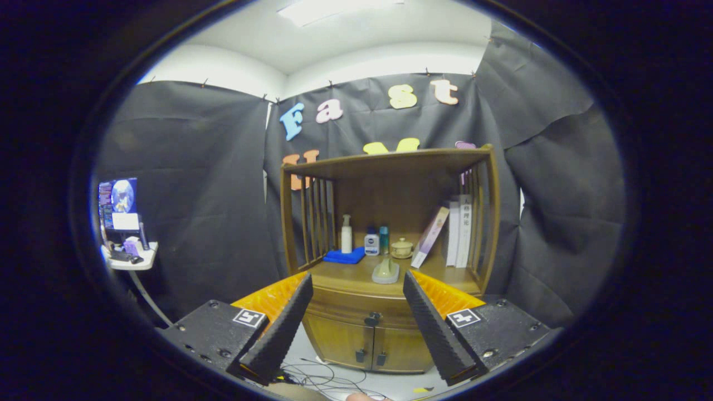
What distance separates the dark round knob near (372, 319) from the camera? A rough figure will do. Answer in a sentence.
Seen from the camera, the dark round knob near (372, 319) lies at a depth of 38 centimeters.
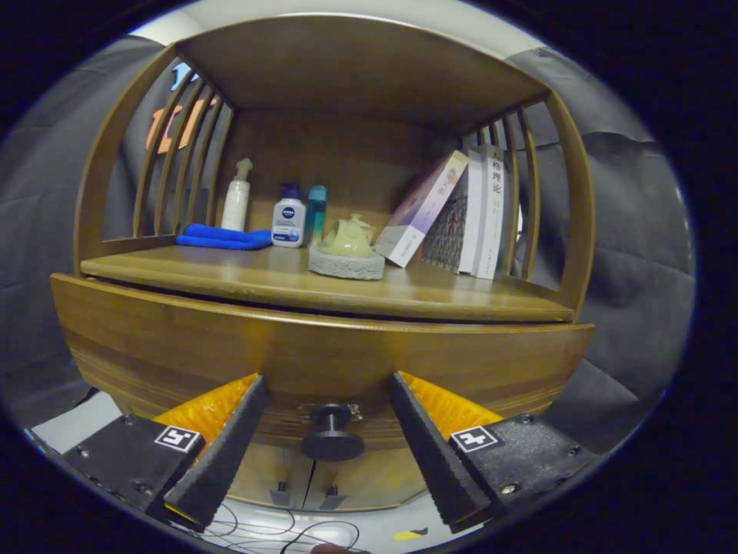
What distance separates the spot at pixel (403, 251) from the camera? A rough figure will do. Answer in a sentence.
Seen from the camera, the spot at pixel (403, 251) lies at a depth of 35 centimeters.
